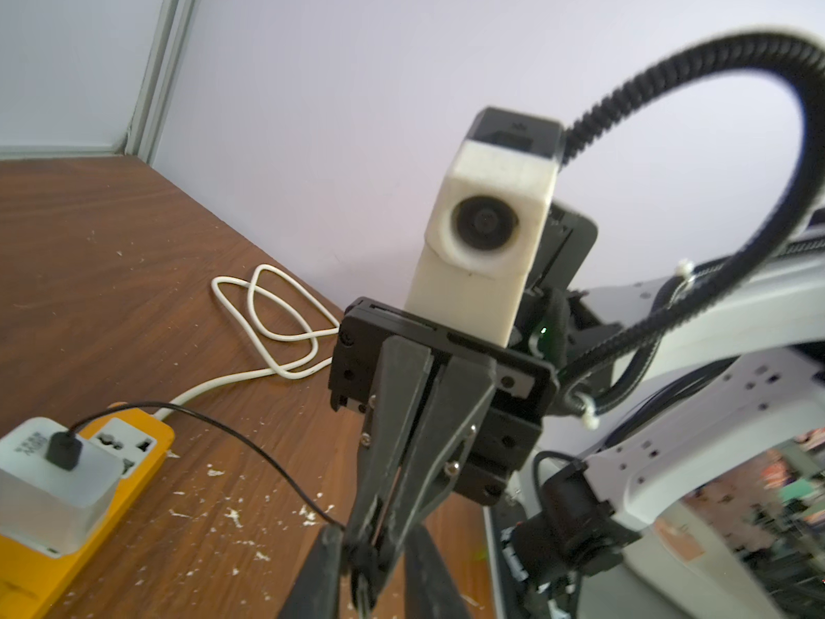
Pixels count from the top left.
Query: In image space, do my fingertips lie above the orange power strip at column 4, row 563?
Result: yes
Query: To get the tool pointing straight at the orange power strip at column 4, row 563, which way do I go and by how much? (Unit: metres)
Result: left by 0.181 / down by 0.083
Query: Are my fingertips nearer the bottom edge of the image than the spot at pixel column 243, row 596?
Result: no
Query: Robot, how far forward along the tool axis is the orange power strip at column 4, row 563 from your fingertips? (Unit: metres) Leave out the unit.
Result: 0.044
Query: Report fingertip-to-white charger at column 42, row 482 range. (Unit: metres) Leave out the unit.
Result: 0.166
